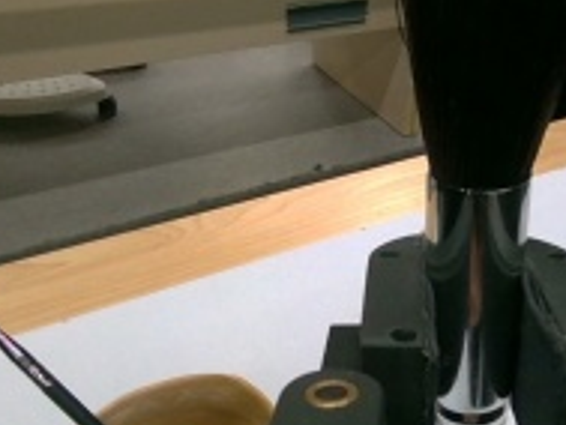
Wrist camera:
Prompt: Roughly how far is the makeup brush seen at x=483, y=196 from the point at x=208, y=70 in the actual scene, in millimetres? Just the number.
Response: 2203

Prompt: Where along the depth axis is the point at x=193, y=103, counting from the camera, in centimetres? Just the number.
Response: 201.2

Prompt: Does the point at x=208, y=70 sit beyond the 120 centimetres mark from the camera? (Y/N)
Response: Y

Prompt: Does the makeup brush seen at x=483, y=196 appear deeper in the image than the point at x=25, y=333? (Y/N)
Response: N

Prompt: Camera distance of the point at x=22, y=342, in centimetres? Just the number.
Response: 38.7

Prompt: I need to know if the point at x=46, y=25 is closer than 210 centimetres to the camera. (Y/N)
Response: Y

